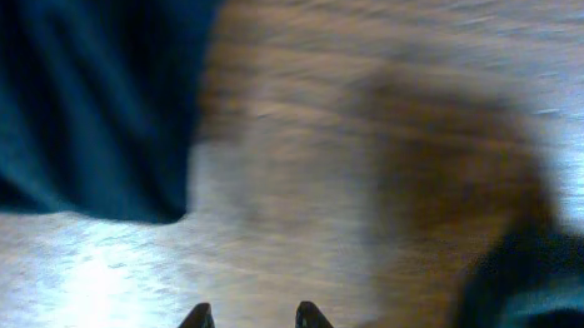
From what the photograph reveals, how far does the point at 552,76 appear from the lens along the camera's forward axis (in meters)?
0.083

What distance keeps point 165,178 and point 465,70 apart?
6.4 cm

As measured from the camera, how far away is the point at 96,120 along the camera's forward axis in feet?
0.210

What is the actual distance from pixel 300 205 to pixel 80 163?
53 mm

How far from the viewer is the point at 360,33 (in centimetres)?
8.2

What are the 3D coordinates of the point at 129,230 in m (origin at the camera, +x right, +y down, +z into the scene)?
(-0.046, 0.019, 0.111)

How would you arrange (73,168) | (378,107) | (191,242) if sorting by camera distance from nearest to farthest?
(73,168) → (378,107) → (191,242)

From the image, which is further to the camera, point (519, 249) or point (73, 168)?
point (519, 249)

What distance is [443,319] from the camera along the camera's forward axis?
11.5 centimetres

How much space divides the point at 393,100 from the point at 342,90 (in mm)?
11

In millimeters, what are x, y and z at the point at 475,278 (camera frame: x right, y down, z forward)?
(47, 30, 107)

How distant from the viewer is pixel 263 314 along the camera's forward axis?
0.121m

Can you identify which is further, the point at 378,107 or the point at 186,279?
the point at 186,279

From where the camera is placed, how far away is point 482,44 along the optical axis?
0.082 m

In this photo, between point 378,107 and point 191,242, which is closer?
point 378,107

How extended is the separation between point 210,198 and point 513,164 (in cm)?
7.1

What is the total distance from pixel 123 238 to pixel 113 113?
6.0 cm

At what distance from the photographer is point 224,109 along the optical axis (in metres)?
0.092

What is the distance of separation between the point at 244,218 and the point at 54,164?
0.050 meters

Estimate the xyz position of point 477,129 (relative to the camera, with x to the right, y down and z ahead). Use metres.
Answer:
(0.039, -0.007, 0.089)

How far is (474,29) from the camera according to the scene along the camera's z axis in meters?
0.081

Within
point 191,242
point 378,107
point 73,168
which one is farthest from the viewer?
point 191,242

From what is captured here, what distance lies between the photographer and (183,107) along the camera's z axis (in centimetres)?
8.4
